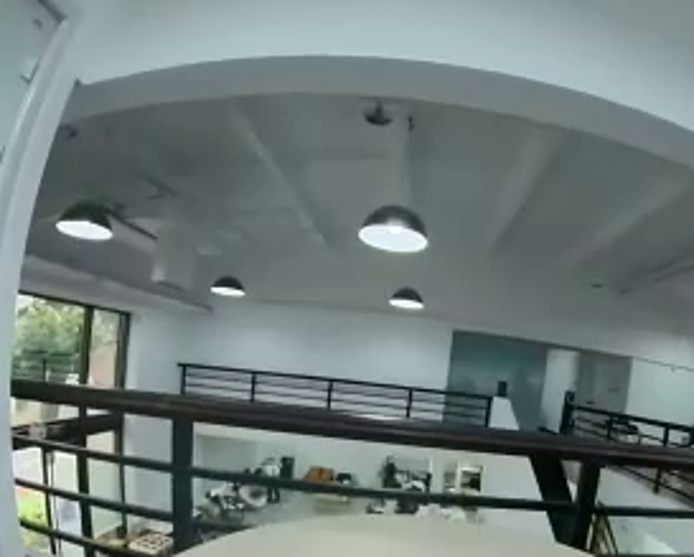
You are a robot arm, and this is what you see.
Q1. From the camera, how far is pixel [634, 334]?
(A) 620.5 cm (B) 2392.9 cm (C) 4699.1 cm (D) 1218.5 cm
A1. A

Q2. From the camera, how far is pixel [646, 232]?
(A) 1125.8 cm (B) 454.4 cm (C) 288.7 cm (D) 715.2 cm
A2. B

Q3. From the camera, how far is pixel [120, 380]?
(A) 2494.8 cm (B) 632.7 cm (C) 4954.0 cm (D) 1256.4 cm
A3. B

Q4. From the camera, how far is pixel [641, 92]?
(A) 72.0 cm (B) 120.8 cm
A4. B

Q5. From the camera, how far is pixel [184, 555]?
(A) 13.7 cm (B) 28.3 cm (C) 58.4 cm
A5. C

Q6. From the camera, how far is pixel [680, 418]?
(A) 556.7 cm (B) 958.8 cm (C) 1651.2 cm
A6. A

